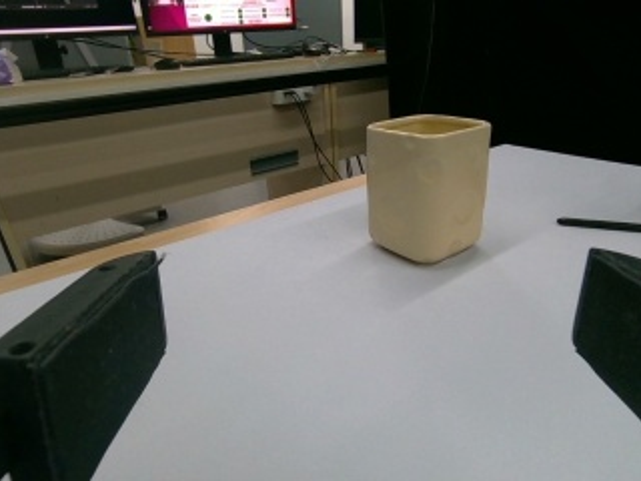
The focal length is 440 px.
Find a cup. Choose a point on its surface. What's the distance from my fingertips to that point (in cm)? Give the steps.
Where the fingertips would meet: at (358, 269), depth ≈ 11.4 cm
Cup: at (427, 149), depth ≈ 32.0 cm
Forward = object depth − fingertip depth = 32.0 − 11.4 = 20.6 cm
Right of the fingertips ≈ 6.9 cm
Down from the fingertips ≈ -7.5 cm
Straight-line distance = √(forward² + right² + down²) = √(20.6² + 6.9² + (-7.5)²) = 23.0 cm
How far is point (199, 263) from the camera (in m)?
0.397
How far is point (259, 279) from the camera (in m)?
0.365
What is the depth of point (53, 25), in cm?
149.1
